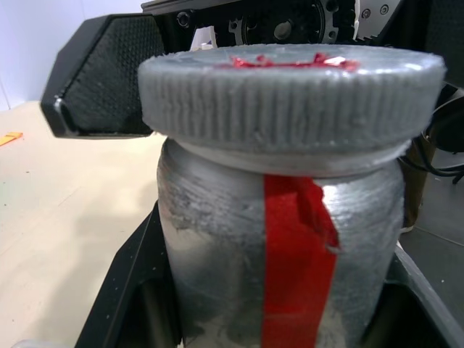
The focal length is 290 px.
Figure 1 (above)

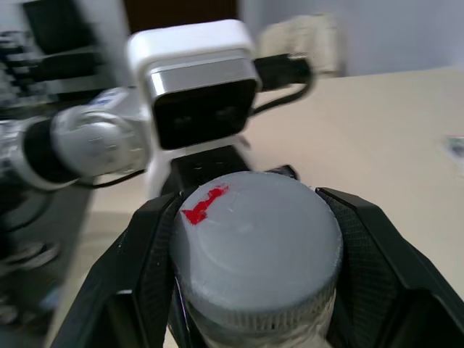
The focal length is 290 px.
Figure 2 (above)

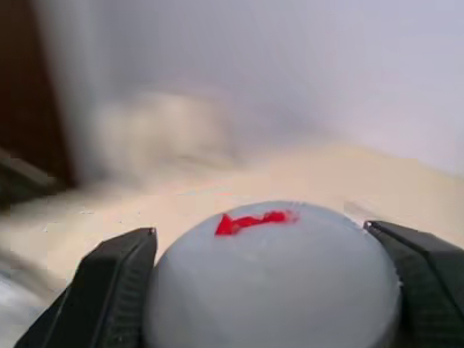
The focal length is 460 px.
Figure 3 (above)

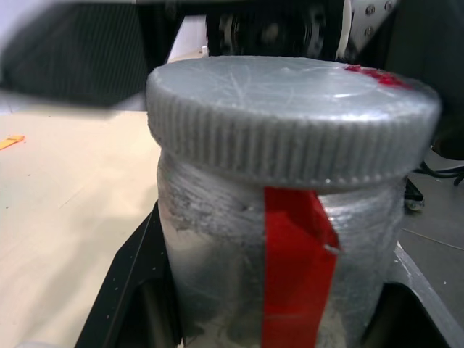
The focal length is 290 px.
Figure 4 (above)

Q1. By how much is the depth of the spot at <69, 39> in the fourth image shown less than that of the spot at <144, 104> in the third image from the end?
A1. 5.0 cm

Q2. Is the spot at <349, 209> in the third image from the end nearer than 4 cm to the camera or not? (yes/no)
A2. No

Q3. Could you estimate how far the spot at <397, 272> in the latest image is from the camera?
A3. About 6.2 cm

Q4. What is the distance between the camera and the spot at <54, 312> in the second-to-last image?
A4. About 6.6 cm

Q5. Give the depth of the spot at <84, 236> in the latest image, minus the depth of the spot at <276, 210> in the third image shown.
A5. 20.7 cm

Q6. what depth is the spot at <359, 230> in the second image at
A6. About 7.0 cm

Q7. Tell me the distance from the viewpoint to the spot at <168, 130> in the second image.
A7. About 11.9 cm

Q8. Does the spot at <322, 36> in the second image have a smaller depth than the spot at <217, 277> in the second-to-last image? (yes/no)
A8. No

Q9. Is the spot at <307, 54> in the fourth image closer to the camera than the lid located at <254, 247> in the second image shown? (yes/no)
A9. No

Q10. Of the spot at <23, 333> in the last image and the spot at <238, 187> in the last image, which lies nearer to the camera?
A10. The spot at <238, 187> in the last image

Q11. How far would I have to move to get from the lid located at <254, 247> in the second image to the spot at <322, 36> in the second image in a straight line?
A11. About 112.7 cm

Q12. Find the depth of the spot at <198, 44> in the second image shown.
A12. About 10.2 cm

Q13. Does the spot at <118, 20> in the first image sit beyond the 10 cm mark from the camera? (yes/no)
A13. No

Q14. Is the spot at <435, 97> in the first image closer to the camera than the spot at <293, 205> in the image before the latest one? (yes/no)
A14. Yes

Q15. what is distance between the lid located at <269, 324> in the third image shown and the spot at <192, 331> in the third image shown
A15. About 1.3 cm

